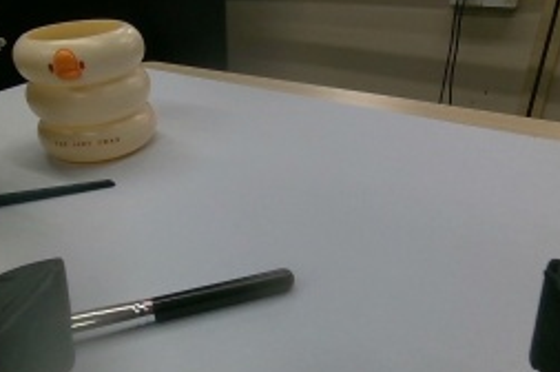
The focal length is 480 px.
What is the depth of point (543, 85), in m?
1.300
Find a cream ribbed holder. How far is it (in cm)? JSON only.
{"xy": [78, 58], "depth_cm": 34.8}
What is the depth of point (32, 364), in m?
0.076
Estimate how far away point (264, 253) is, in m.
0.282
